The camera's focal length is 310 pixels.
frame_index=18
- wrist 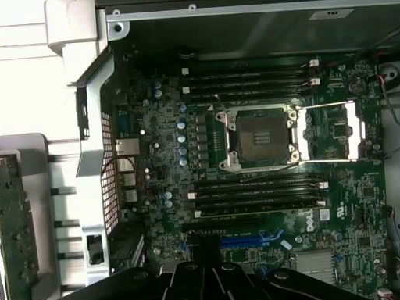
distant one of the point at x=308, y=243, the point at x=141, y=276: point at x=308, y=243
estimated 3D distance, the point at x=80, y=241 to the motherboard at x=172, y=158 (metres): 0.152
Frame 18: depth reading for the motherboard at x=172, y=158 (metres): 0.349
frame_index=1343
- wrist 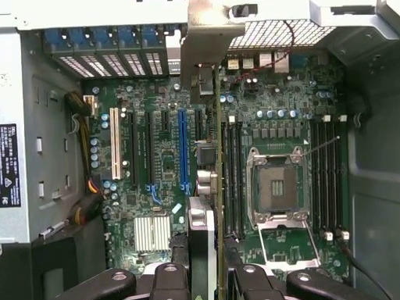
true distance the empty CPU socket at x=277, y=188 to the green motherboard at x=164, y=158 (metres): 0.145
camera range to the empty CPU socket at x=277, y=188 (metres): 0.387
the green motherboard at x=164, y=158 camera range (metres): 0.379
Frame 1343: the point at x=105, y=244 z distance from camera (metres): 0.373
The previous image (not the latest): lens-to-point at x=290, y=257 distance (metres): 0.359
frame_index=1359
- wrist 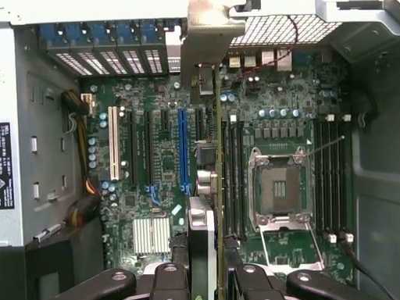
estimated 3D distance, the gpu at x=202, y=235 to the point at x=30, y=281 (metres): 0.170
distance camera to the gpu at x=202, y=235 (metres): 0.134
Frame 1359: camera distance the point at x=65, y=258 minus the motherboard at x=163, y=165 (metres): -0.121
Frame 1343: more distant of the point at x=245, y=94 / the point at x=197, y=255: point at x=245, y=94
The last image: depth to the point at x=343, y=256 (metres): 0.385
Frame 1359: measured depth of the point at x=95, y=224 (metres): 0.329
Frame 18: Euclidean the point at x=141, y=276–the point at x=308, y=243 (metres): 0.308
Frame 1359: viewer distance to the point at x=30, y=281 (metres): 0.224
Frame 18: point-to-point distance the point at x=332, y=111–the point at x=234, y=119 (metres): 0.116
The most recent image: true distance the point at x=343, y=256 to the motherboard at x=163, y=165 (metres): 0.249
